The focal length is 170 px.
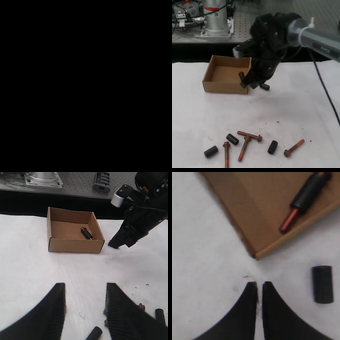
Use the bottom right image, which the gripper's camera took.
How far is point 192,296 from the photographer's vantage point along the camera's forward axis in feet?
0.61

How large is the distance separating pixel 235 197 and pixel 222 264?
0.07 metres

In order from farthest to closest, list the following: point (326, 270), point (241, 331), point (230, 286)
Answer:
point (230, 286) > point (326, 270) > point (241, 331)

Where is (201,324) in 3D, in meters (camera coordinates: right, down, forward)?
(-0.057, 0.071, 0.185)

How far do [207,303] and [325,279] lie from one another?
12.1 centimetres

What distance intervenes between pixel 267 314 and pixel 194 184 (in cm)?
15.8

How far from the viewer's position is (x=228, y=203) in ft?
0.59

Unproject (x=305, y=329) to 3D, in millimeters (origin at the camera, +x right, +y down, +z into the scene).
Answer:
(19, 29, 69)

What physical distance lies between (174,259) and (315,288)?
0.15m

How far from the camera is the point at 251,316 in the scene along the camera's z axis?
7.7cm

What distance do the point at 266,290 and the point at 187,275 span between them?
0.375 ft

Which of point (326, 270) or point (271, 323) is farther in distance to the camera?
point (326, 270)

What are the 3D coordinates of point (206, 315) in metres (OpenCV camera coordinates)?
(-0.051, 0.063, 0.185)

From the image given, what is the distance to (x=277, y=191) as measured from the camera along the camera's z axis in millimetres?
175

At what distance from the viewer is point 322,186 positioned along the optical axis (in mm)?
161

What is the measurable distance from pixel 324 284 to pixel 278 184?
0.361 feet

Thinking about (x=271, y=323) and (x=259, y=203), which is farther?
(x=259, y=203)

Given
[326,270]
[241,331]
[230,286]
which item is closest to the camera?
[241,331]

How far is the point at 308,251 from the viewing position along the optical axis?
0.583ft

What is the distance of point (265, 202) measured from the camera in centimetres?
17.6

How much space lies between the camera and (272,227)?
0.577 ft

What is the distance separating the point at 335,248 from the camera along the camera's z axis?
0.18 meters

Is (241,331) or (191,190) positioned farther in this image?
(191,190)
